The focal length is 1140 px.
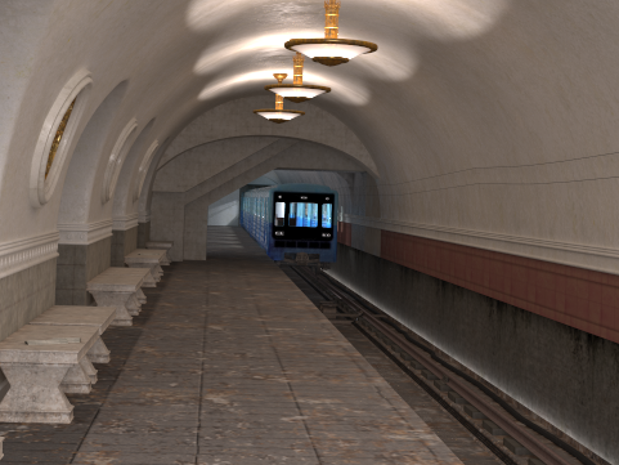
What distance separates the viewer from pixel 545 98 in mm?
12452

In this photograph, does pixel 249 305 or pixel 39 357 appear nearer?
pixel 39 357

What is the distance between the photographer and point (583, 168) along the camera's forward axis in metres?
12.3

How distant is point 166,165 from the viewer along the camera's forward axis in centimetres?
2722

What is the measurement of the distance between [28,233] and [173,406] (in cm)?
192

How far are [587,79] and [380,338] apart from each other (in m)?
12.1

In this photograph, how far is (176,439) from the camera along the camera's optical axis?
7.64 m

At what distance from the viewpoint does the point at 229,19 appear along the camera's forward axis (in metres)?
13.7

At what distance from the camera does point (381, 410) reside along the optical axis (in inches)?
355

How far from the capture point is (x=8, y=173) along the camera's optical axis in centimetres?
802

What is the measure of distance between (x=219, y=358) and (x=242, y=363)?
38cm

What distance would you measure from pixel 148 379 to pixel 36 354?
219 centimetres

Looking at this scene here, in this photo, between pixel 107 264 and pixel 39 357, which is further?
pixel 107 264

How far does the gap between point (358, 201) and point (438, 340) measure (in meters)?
11.5

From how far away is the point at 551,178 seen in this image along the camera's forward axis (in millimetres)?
13495

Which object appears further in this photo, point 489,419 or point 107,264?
point 107,264

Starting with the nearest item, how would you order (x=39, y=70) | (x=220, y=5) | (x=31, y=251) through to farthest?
(x=39, y=70) → (x=31, y=251) → (x=220, y=5)

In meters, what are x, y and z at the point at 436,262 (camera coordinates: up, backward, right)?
(-0.52, -20.79, 2.30)

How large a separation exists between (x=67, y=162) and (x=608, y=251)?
5.53m

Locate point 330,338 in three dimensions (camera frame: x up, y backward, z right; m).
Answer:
(-1.23, -13.56, 0.24)

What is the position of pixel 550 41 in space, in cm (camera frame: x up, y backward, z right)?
(185, -1107, 234)

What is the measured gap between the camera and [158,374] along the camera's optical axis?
10.4 metres

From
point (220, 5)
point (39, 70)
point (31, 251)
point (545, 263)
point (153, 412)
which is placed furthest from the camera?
point (545, 263)
